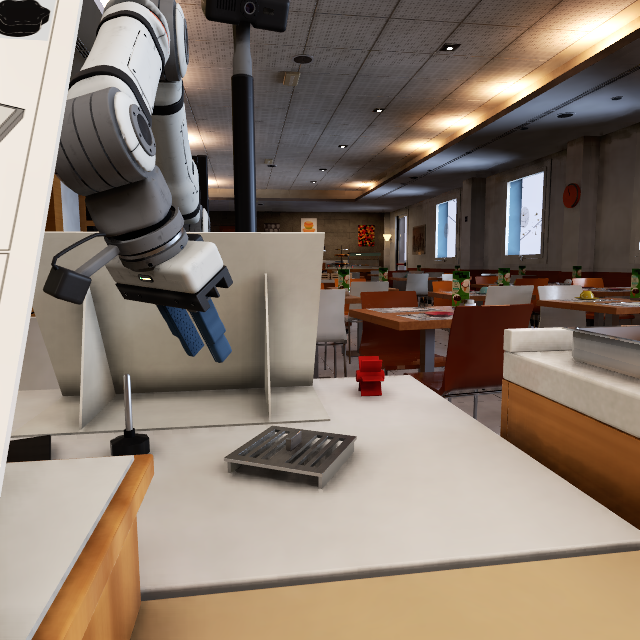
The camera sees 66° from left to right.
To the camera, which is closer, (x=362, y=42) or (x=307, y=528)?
(x=307, y=528)

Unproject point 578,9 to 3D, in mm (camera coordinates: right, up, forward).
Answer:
(1992, 2392, 3799)

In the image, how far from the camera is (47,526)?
22.3 centimetres

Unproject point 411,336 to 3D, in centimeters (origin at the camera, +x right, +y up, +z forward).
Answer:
(60.1, -10.8, 323.7)

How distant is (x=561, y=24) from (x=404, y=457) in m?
4.716

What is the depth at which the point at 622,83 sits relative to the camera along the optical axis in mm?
4474

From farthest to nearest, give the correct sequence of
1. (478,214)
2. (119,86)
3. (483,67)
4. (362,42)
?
(478,214)
(483,67)
(362,42)
(119,86)

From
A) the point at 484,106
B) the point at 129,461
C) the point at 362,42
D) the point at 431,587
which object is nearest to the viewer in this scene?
the point at 129,461

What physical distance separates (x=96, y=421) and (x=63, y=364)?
5.89 inches

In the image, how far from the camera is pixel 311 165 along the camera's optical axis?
383.63 inches

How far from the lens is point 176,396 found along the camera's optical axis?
819 mm

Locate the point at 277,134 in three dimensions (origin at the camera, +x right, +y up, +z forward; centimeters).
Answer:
(-63.8, 278.4, 740.1)

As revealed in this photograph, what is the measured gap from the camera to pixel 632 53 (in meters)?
3.832

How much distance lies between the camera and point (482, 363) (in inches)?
86.26

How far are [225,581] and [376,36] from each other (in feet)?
15.465

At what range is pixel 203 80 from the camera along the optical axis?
521.3 centimetres

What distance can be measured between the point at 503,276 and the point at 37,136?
4687 mm

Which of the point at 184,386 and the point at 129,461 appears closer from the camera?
the point at 129,461

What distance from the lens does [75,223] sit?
9.121 meters

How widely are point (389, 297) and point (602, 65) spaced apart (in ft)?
9.279

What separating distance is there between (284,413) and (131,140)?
0.453 metres

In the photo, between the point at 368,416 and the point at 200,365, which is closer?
the point at 368,416

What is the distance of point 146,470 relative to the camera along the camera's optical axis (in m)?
0.294
